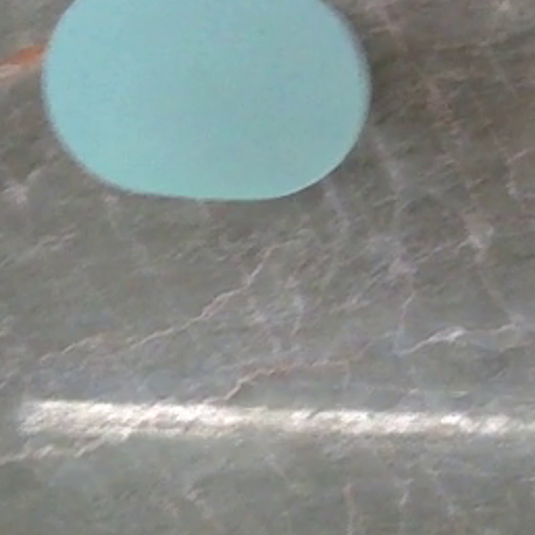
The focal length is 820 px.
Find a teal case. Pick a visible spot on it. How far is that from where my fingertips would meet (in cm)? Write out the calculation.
Where the fingertips would meet: at (321, 511), depth ≈ 9.3 cm
Teal case: at (205, 82), depth ≈ 14.4 cm
Forward = object depth - fingertip depth = 14.4 - 9.3 = 5.1 cm
Right of the fingertips ≈ -2.0 cm
Down from the fingertips ≈ -5.7 cm
Total distance = sqrt(forward^2 + right^2 + down^2) = sqrt(5.1^2 + (-2.0)^2 + (-5.7)^2) = 7.9 cm
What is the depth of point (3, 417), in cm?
19.1
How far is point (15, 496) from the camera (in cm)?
19.5
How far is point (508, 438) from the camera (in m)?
0.172
